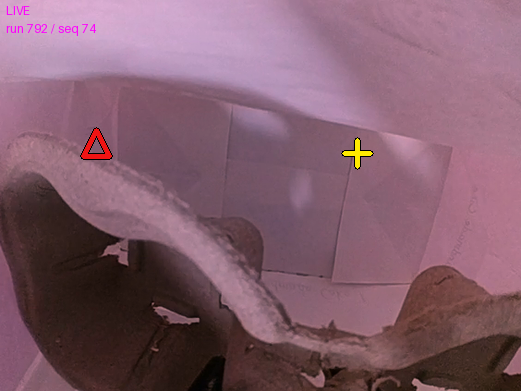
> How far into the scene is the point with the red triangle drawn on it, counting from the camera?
18.0 cm
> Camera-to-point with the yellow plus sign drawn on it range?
18.2 cm
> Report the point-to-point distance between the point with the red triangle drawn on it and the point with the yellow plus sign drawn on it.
16.3 cm
